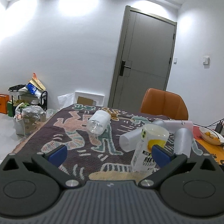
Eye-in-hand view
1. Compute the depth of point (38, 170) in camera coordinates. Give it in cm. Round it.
7 centimeters.
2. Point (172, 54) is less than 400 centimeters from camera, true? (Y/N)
Y.
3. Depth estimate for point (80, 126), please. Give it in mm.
471 millimeters.
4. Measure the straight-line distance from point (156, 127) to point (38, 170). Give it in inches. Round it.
10 inches.
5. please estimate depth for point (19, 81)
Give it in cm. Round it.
176 centimeters.
